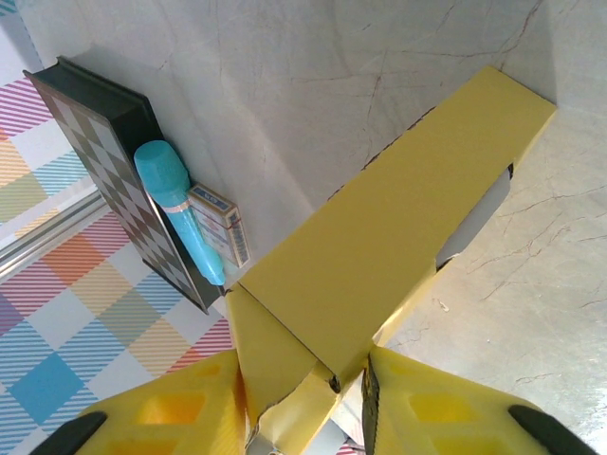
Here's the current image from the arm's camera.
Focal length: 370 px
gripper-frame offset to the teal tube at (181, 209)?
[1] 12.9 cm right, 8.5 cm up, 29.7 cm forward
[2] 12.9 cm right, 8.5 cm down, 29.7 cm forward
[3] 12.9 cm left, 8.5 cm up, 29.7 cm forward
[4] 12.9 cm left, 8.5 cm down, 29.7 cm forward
4
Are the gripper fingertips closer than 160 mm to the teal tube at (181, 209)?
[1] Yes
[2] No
2
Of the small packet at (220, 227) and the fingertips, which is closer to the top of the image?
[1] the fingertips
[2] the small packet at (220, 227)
2
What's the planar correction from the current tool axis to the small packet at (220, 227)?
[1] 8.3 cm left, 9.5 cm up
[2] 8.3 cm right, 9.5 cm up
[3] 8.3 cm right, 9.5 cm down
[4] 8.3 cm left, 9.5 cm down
4
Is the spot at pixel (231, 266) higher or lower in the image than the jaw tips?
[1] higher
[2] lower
1
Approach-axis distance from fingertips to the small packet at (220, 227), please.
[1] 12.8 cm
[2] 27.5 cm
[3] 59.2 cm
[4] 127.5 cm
2
